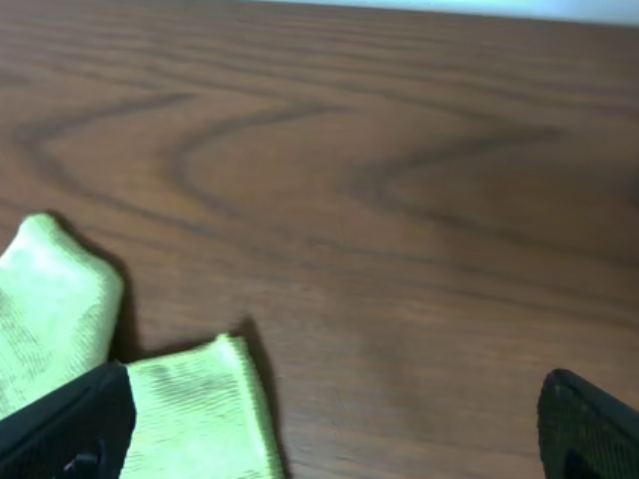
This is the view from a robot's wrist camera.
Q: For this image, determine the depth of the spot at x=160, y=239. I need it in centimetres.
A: 26.2 centimetres
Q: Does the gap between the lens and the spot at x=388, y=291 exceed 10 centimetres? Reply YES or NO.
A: YES
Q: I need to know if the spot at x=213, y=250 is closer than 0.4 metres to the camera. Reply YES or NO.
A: YES
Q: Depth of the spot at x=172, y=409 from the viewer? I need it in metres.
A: 0.231 metres
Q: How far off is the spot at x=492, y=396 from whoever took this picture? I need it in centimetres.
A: 22.2 centimetres
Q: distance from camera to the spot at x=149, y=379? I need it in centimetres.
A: 23.4 centimetres
